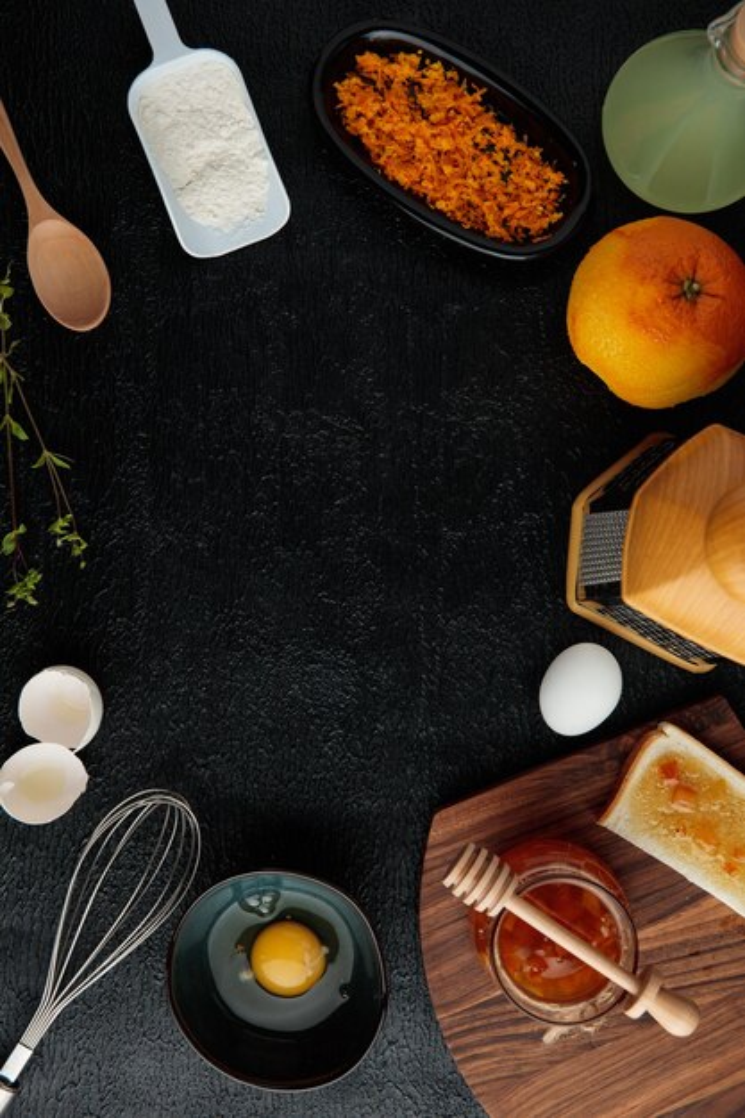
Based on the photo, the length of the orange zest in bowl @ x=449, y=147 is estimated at 148 mm.
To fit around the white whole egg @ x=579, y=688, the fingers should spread 44 mm.
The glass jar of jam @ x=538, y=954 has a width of 90 mm.
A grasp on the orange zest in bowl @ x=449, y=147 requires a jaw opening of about 73 mm.
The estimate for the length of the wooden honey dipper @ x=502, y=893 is 158 mm.
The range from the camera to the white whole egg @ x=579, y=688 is 944 mm.
